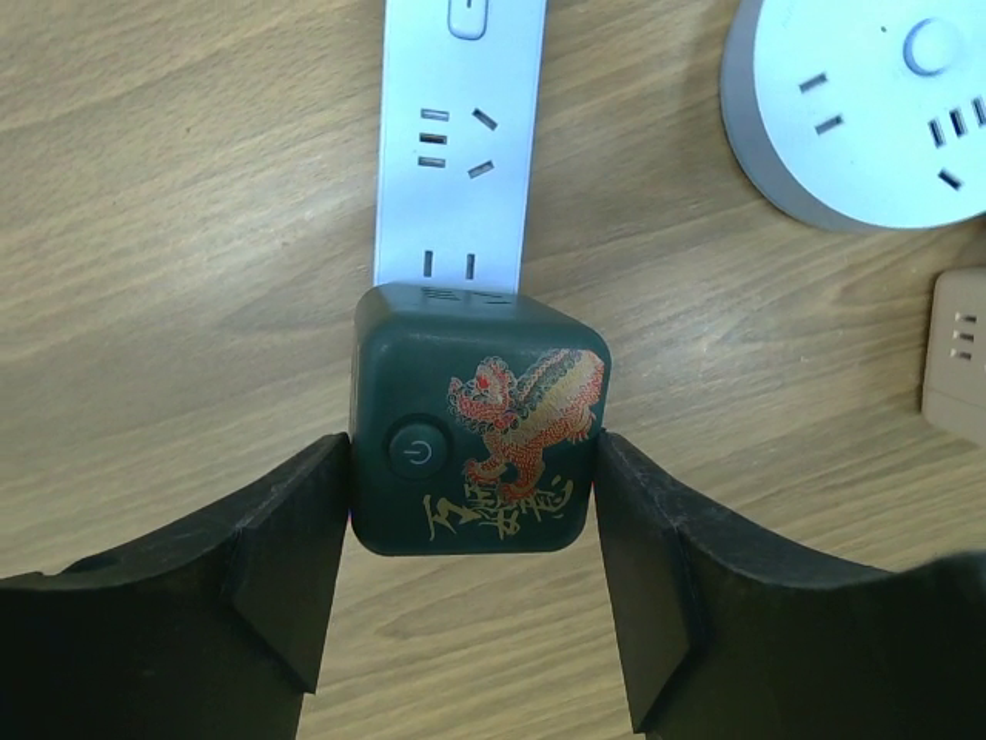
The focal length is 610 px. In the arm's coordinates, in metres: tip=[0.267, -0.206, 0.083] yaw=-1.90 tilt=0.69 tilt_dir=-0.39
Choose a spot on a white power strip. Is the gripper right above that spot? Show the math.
White power strip: pixel (459, 57)
Where the gripper would land: (473, 444)
Gap right in the picture ≈ -0.001 m
Gap up in the picture ≈ 0.100 m
Picture right, in the arm's axes = (cos(yaw), sin(yaw)) = (cos(-1.90), sin(-1.90)) = (-0.323, -0.946)
Picture up, in the arm's axes = (-sin(yaw), cos(yaw)) = (0.946, -0.323)
Move = gap right · picture right + gap up · picture up = -0.001 · (-0.323, -0.946) + 0.100 · (0.946, -0.323) = (0.095, -0.031) m
Goal = tip + move = (0.267, -0.206) + (0.095, -0.031) = (0.362, -0.237) m
Distance to move = √(0.095² + (-0.031)²) = 0.100 m
Lined up (within 0.02 m)? 0.100 ≥ 0.02, so no
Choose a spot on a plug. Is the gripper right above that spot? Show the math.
Plug: pixel (952, 407)
Where the gripper would land: (473, 444)
Gap right in the picture ≈ 0.171 m
Gap up in the picture ≈ -0.008 m (measured in the arm's xy plane; from this camera angle, the point appears above the landing spot)
Picture right, in the arm's axes = (cos(yaw), sin(yaw)) = (cos(-1.90), sin(-1.90)) = (-0.323, -0.946)
Picture up, in the arm's axes = (-sin(yaw), cos(yaw)) = (0.946, -0.323)
Move = gap right · picture right + gap up · picture up = 0.171 · (-0.323, -0.946) + (-0.008) · (0.946, -0.323) = (-0.063, -0.159) m
Goal = tip + move = (0.267, -0.206) + (-0.063, -0.159) = (0.204, -0.365) m
Distance to move = √((-0.063)² + (-0.159)²) = 0.171 m
Lined up (within 0.02 m)? 0.171 ≥ 0.02, so no
